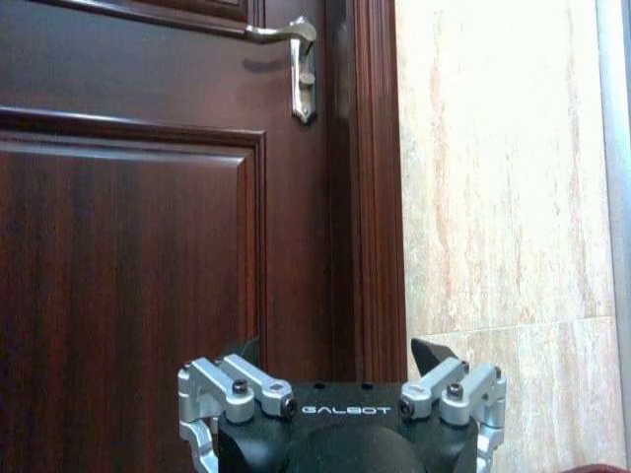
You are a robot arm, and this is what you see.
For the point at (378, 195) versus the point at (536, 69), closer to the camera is the point at (378, 195).
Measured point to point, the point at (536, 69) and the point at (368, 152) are thirty-nine centimetres apart.
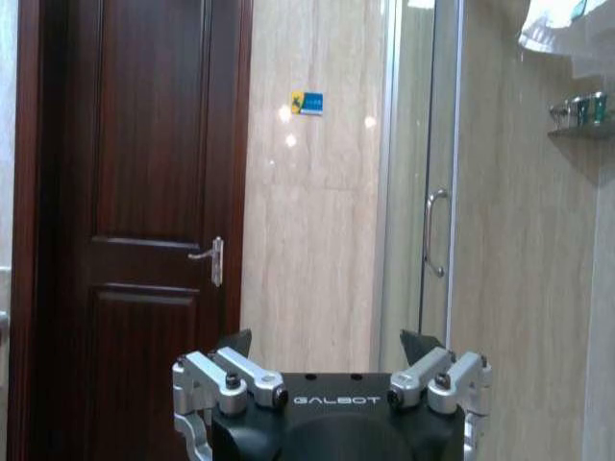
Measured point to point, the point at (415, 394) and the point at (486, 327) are one hundred twenty-nine centimetres apart.
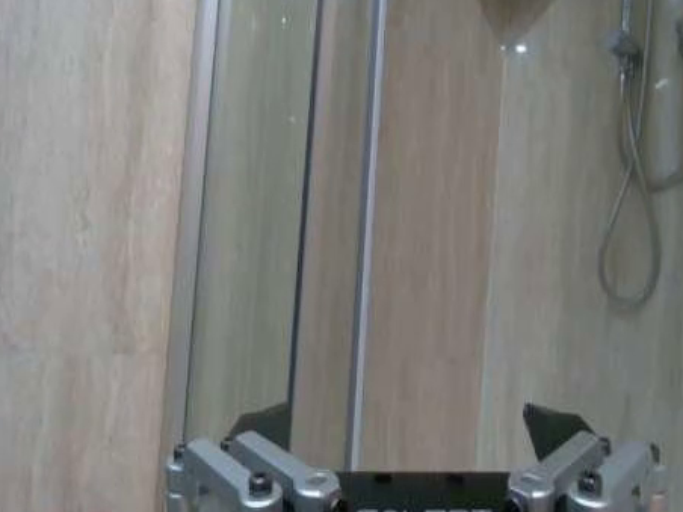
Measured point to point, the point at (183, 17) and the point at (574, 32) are ninety-two centimetres apart.
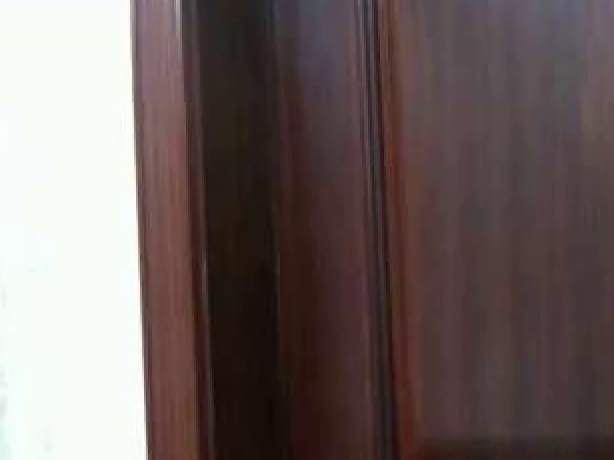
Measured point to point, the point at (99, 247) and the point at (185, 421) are twenty-one centimetres apart.
